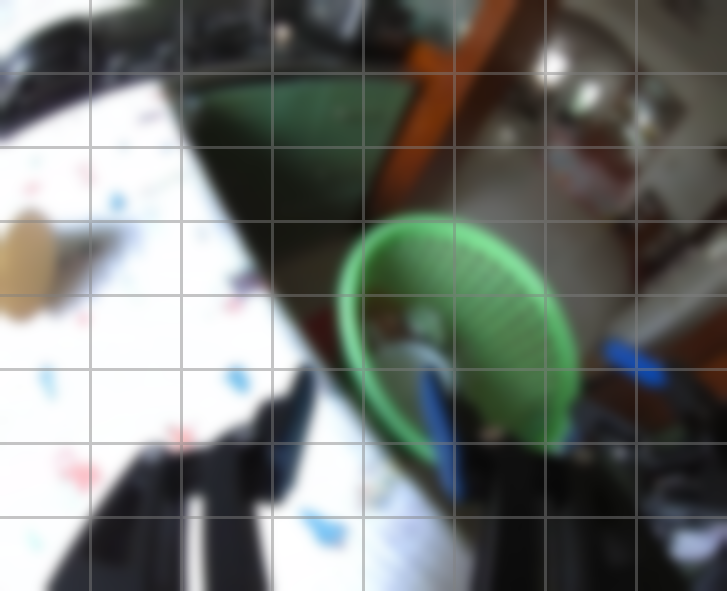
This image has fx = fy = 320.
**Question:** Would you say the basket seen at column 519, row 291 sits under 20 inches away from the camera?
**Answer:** Yes.

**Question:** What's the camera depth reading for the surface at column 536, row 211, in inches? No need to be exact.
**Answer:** 87 inches.

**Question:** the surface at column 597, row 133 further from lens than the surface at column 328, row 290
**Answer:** Yes.

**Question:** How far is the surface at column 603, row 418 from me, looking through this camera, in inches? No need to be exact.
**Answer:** 4 inches.

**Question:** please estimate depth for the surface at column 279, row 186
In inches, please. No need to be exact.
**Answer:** 31 inches.

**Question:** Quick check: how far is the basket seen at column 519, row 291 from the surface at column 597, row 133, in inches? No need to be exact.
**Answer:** 175 inches.

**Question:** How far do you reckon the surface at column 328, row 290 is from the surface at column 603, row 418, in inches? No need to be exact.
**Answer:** 42 inches.

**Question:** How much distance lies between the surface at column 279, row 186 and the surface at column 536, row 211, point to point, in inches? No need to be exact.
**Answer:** 86 inches.

